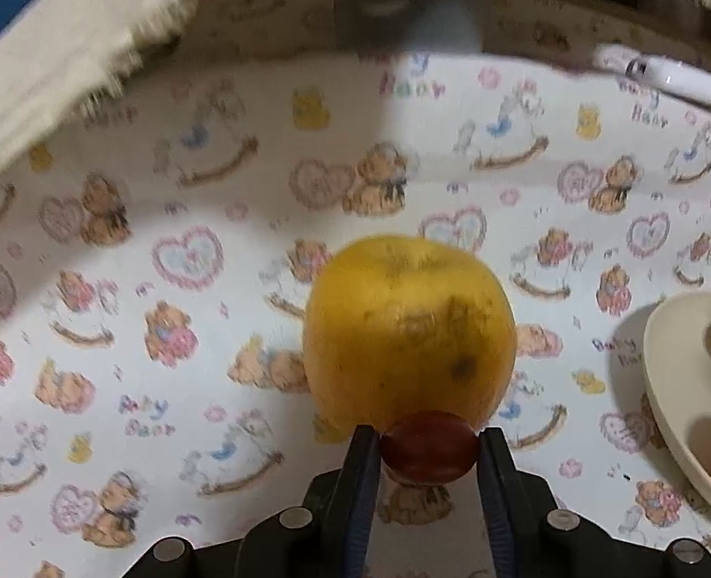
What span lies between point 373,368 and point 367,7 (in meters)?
0.16

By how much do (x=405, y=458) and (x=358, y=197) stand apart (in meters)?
0.12

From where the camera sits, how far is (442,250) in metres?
0.17

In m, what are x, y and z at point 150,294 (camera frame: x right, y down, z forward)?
(-0.107, 0.001, 0.202)

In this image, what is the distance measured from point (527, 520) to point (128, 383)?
20.7cm

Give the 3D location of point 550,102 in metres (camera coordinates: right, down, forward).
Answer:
(0.088, -0.091, 0.171)

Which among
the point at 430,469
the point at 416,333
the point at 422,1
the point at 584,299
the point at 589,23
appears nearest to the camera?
the point at 430,469

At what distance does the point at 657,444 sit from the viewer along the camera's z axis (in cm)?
15.4

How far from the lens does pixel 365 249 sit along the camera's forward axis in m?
0.16

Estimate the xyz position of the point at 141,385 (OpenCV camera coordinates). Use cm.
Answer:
(-11.6, 4.8, 20.3)

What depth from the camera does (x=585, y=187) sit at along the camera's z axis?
201 millimetres

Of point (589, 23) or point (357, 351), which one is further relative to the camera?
point (589, 23)

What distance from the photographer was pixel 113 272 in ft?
0.63

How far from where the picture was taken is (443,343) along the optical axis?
0.432 ft

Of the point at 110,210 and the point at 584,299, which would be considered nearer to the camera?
the point at 110,210

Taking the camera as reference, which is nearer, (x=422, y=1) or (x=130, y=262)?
(x=422, y=1)

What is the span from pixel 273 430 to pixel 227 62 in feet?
0.53

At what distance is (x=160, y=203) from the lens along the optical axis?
17.9cm

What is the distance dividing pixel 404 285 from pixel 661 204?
19.1cm

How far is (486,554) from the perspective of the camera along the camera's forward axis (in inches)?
4.97

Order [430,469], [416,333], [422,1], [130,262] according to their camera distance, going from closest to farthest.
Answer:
[430,469] < [416,333] < [422,1] < [130,262]

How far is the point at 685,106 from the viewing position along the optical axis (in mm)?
173

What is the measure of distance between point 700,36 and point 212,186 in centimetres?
50.4
